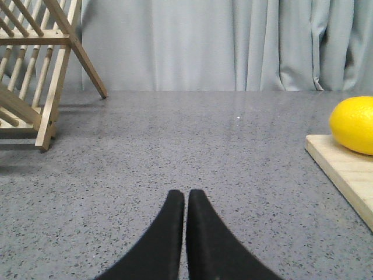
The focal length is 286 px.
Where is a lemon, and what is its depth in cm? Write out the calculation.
Position in the image: (355, 124)
Endpoints: (351, 97), (351, 150)
Size in pixels = 150 - 97 = 53 px
Physical size ≈ 6.0 cm
Depth = focal length * physical size / size in pixels = 286 * 6.0 / 53 = 32.4 cm
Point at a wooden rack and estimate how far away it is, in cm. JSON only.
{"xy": [56, 80], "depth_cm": 42.3}
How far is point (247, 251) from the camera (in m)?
0.074
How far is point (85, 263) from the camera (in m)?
0.214
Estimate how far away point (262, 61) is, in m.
0.669
